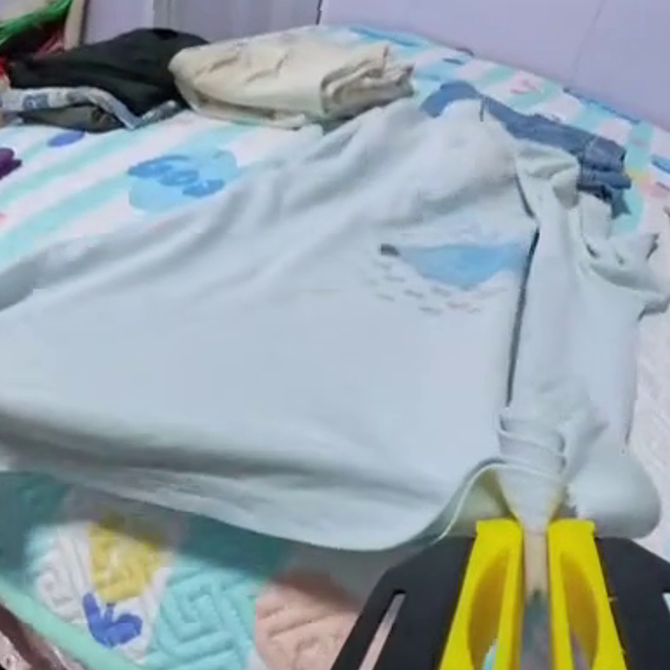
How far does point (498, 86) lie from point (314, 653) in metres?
1.358

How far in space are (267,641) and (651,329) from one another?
461 mm

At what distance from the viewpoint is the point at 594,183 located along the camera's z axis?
25.40 inches

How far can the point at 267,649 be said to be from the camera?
0.228m

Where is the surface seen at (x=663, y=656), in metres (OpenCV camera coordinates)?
(0.050, 0.049, 0.053)

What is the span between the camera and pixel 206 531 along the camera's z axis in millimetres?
279

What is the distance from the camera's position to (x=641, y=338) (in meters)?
0.435

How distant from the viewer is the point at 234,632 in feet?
0.781

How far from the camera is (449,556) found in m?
0.093

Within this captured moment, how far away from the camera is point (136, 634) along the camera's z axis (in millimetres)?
249

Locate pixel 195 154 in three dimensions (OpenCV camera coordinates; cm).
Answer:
(-20.5, -25.7, 71.6)

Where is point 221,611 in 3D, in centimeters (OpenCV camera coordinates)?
(-7.1, 14.0, 24.6)

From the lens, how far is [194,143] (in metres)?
0.747

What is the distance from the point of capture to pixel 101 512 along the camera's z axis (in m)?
0.297
